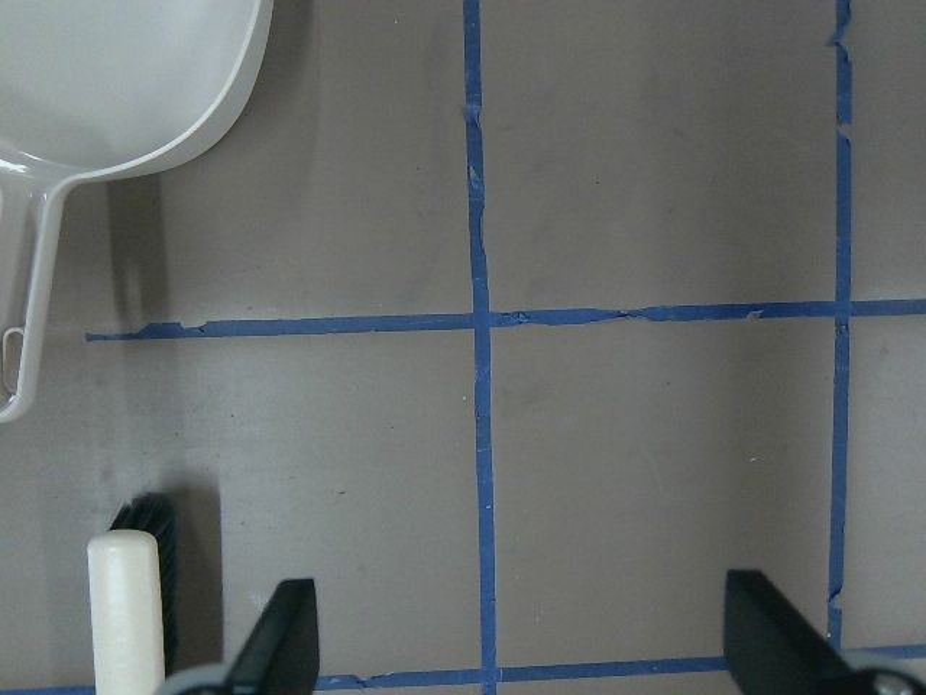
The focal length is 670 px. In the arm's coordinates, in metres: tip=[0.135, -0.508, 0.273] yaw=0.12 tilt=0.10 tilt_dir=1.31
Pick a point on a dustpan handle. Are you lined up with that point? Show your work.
Dustpan handle: at (31, 206)
Where the gripper would land: (470, 428)
Gap right in the picture ≈ -0.237 m
Gap up in the picture ≈ 0.135 m
Picture right, in the arm's axes = (cos(yaw), sin(yaw)) = (cos(0.12), sin(0.12)) = (0.993, 0.120)
Picture up, in the arm's axes = (-sin(yaw), cos(yaw)) = (-0.120, 0.993)
Move = gap right · picture right + gap up · picture up = -0.237 · (0.993, 0.120) + 0.135 · (-0.120, 0.993) = (-0.252, 0.106) m
New position = tip + move = (0.135, -0.508) + (-0.252, 0.106) = (-0.117, -0.402) m
Length of the move = √((-0.252)² + 0.106²) = 0.273 m
Lined up (within 0.02 m)? 0.273 ≥ 0.02, so no
